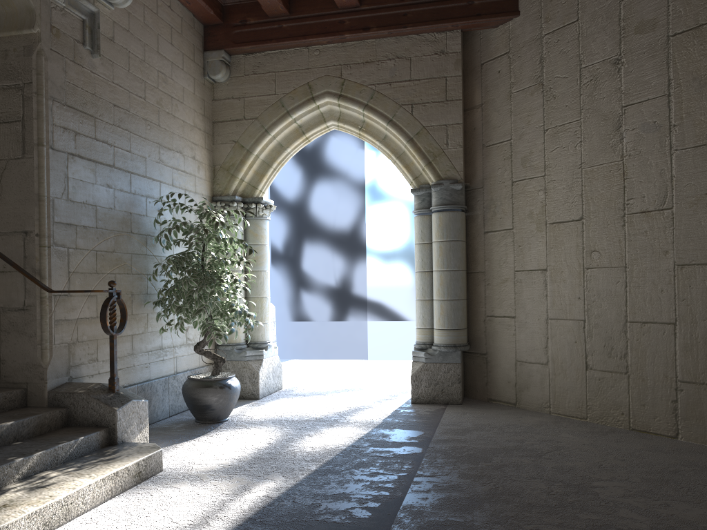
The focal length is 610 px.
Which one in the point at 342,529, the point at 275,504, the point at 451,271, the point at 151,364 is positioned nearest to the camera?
the point at 342,529

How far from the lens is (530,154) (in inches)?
177

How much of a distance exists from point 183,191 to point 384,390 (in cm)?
245

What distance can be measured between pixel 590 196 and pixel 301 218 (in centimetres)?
370

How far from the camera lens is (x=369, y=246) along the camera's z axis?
22.5 feet

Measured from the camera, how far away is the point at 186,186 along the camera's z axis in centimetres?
481

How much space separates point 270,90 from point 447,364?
8.89ft

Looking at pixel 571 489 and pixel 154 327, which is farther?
pixel 154 327

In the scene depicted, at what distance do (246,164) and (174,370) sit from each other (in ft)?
6.04

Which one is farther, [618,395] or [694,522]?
[618,395]

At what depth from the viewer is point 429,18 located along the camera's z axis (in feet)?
15.5

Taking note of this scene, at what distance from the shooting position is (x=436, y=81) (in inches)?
190

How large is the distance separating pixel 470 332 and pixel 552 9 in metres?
2.48

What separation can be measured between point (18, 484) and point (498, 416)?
300cm

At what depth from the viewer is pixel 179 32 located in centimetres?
474

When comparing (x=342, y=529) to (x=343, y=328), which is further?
(x=343, y=328)

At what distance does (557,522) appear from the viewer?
2344 millimetres

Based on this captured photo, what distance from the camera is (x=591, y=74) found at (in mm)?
4044

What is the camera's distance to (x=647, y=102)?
3709mm

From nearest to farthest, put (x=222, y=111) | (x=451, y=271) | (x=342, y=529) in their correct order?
(x=342, y=529), (x=451, y=271), (x=222, y=111)

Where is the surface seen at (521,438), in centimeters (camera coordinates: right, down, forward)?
(101, 87, 368)

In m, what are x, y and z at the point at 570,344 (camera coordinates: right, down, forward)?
(1.50, 0.35, 4.21)

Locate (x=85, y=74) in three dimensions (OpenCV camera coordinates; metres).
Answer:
(-1.59, -1.31, 3.65)
